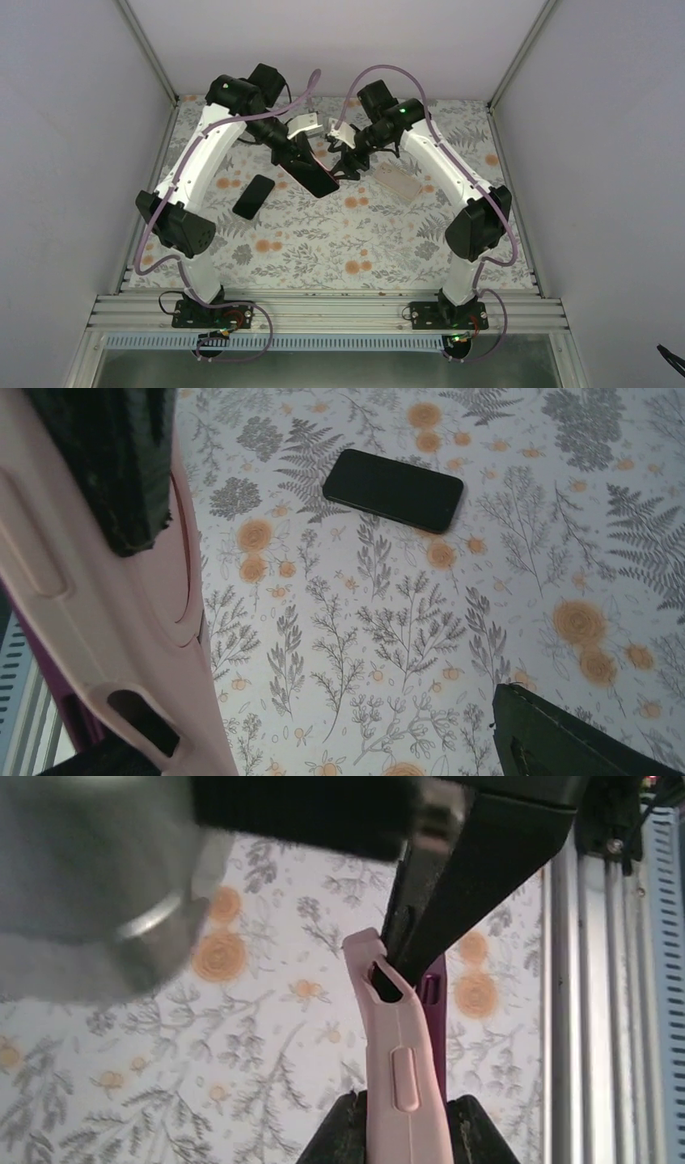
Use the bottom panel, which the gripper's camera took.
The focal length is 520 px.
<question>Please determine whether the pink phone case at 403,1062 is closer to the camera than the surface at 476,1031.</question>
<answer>Yes</answer>
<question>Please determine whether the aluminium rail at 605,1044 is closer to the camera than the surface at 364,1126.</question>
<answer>No</answer>
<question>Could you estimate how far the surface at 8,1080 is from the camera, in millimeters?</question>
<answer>Maybe 352 mm.</answer>
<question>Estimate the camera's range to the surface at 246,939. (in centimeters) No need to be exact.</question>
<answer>Close to 40 cm.</answer>
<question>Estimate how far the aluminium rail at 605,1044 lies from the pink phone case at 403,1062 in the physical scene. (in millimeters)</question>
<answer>Roughly 405 mm in a straight line.</answer>
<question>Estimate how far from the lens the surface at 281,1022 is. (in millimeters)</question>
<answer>390 mm or so.</answer>
